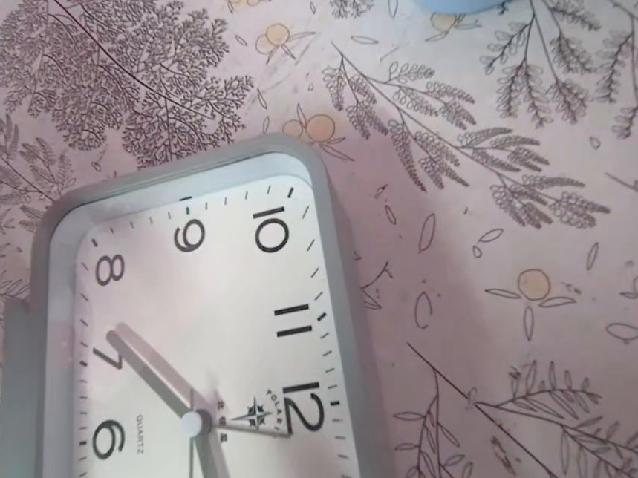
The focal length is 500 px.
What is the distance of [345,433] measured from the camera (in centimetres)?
13.8

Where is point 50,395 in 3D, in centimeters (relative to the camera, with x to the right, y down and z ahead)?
(-8.5, 4.6, 14.8)

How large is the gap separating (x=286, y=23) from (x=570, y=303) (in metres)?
0.15

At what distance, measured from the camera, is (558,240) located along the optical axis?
6.48 inches

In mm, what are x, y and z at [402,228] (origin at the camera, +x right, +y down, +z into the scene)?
(28, -3, 174)

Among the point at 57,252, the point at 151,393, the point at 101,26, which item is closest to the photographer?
the point at 151,393

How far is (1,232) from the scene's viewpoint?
205 millimetres

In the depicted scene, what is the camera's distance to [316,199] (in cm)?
16.6

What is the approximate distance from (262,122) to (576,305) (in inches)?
4.86

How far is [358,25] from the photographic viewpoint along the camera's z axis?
0.672ft

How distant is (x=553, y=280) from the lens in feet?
0.53

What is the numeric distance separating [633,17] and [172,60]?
0.17 m

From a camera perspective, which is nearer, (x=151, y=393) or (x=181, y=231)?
(x=151, y=393)

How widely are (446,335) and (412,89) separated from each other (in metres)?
0.09

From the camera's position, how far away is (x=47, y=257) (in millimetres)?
169

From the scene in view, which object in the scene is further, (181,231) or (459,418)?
(181,231)

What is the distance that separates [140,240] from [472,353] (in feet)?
0.39

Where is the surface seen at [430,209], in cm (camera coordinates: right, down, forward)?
(3.7, -0.9, 17.5)

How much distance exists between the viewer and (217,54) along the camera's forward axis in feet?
0.70

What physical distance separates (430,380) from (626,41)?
0.13m

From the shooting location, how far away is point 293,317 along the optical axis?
148 millimetres

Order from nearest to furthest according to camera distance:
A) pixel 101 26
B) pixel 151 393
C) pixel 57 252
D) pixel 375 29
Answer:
1. pixel 151 393
2. pixel 57 252
3. pixel 375 29
4. pixel 101 26

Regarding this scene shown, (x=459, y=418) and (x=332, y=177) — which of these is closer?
(x=459, y=418)
